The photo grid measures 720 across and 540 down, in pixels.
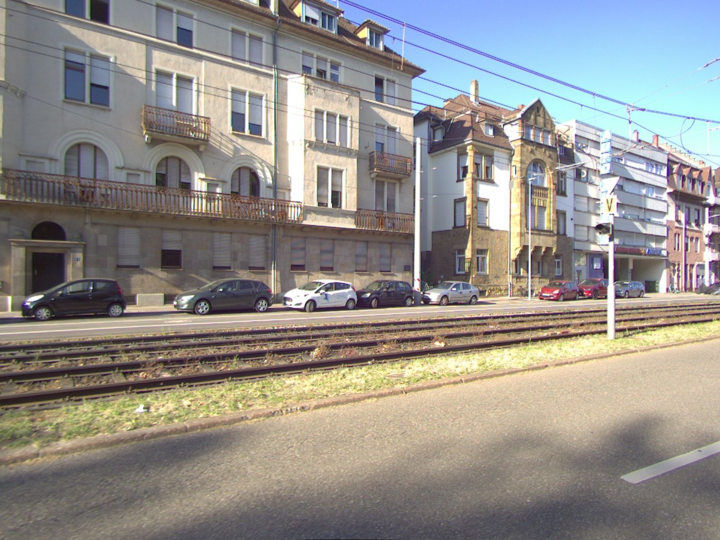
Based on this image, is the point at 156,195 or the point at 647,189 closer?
the point at 156,195

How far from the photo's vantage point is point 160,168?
72.9ft

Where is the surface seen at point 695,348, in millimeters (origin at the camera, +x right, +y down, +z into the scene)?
(6793, 1525, 9152)

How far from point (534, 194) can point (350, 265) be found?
1923cm

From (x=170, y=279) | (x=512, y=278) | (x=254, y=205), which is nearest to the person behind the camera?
(x=170, y=279)

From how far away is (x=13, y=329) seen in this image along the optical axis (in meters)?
12.0

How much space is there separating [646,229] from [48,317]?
57472 mm

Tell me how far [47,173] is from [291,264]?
12.6 meters

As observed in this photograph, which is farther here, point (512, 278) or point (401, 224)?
point (512, 278)

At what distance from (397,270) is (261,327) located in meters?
19.7

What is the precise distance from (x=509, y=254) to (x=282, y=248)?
20.4 meters

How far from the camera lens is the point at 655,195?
53.0 meters

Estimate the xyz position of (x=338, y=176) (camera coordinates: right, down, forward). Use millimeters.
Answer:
(-1343, -5514, 27219)

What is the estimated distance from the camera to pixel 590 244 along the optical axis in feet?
147

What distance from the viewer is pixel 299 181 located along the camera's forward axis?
25.5m

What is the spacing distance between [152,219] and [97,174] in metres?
3.05

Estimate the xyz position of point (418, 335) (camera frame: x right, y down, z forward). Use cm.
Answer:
(140, 151, 1073)

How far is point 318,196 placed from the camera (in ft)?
86.4

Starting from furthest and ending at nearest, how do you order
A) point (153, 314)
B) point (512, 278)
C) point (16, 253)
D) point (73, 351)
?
point (512, 278) → point (16, 253) → point (153, 314) → point (73, 351)

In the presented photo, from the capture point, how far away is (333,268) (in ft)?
90.5

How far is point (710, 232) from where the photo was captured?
6175 cm

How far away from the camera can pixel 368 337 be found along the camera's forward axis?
390 inches

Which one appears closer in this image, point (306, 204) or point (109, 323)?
point (109, 323)
